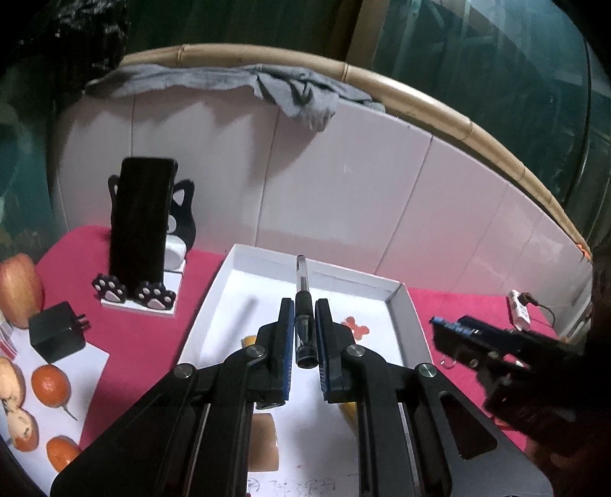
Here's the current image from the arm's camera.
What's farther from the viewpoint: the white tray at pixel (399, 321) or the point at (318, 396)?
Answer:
The white tray at pixel (399, 321)
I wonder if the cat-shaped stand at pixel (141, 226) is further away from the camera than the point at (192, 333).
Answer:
Yep
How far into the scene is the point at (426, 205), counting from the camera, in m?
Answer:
0.307 m
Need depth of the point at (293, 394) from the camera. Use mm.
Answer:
199 mm
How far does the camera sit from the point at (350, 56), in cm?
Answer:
27.2 cm
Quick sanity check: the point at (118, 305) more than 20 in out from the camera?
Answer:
Nope
